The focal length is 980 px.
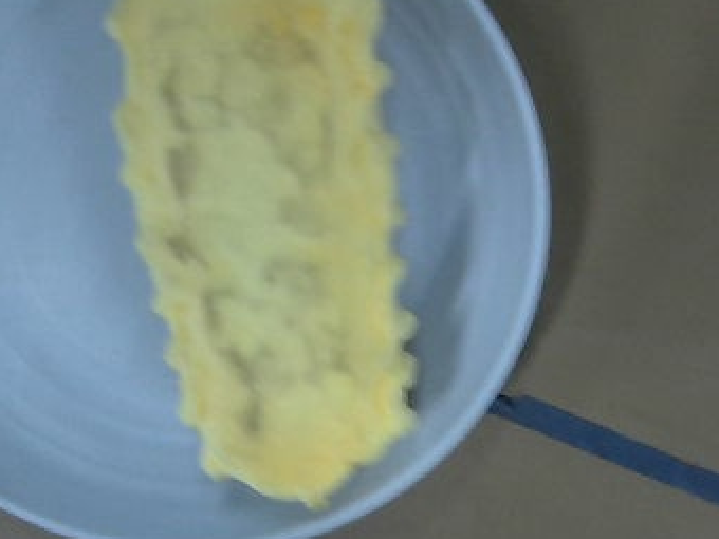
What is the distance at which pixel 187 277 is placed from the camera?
10.05 inches

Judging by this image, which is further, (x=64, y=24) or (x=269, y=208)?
(x=64, y=24)

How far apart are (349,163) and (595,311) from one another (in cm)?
9.9

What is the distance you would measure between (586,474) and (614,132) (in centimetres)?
10.9

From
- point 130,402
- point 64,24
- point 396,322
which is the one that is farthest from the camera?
point 130,402

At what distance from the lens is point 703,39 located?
0.895ft

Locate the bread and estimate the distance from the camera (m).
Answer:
[267, 311], 0.254 m

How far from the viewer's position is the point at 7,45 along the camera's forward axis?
284mm

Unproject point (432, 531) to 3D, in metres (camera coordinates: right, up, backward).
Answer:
(0.024, -0.084, -0.318)

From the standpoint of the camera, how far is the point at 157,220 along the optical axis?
0.253m

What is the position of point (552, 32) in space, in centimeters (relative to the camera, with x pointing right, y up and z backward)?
(5.5, 6.8, -27.6)

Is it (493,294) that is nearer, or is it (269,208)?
(269,208)

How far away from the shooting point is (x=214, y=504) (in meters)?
0.305

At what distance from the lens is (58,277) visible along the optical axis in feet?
0.995

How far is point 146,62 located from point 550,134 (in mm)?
115

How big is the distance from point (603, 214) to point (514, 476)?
0.089 metres

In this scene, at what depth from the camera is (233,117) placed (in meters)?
0.242

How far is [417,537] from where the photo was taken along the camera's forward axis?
318mm
